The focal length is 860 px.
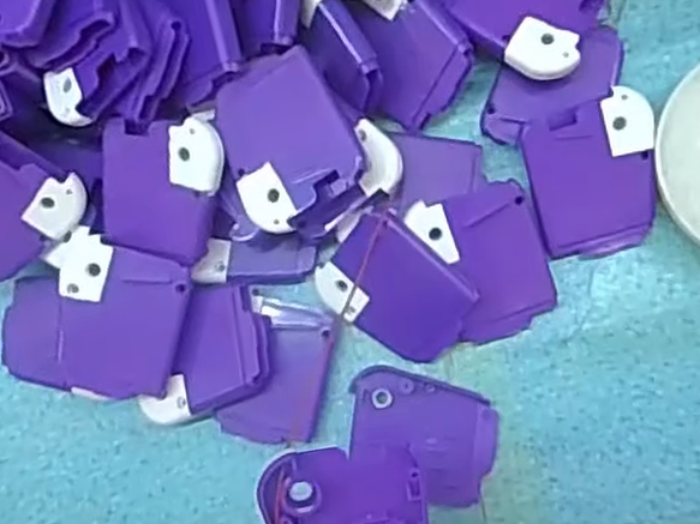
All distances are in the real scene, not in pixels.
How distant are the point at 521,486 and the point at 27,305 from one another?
0.758 feet

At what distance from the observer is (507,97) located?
0.366 metres

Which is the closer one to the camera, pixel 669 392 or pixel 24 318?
pixel 669 392

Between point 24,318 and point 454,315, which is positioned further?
point 24,318

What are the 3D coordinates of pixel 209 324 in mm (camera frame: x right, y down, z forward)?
(-59, 27, 361)

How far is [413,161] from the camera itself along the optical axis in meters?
0.367

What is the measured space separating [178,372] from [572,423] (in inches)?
6.59

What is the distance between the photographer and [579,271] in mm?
362

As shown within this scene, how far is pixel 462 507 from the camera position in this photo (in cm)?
35.5

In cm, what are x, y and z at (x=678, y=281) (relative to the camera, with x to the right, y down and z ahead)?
(13.8, 0.8, 35.5)

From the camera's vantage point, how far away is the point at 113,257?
0.356 metres

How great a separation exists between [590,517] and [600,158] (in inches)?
5.82

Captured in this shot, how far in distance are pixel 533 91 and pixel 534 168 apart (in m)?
0.037

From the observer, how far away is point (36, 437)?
1.284 ft

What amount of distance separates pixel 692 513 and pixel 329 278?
0.586ft

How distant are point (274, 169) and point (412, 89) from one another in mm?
73

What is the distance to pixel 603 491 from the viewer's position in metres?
0.350

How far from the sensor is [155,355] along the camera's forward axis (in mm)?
358

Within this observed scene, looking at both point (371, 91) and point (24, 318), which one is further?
point (24, 318)

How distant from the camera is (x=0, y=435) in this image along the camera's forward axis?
393 millimetres

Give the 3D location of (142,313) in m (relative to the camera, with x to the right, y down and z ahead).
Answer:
(-0.085, 0.022, 0.355)
